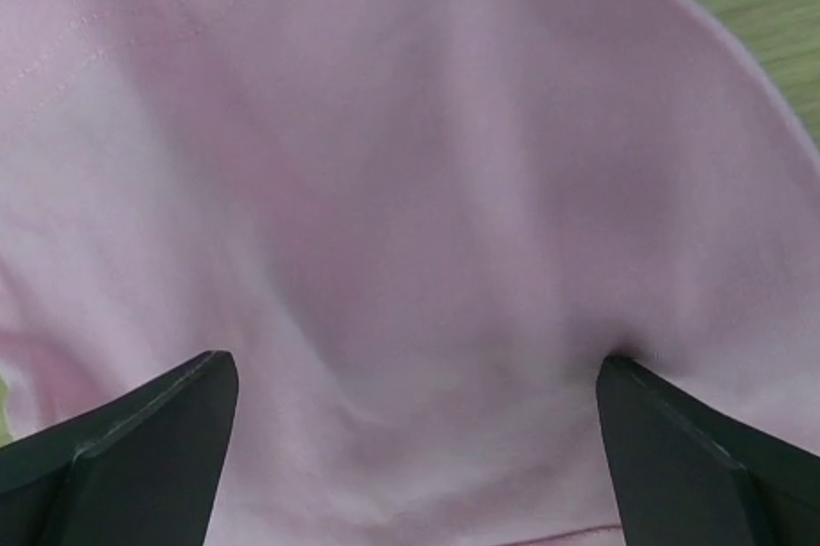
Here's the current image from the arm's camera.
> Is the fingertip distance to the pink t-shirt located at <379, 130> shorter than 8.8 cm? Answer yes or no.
Yes.
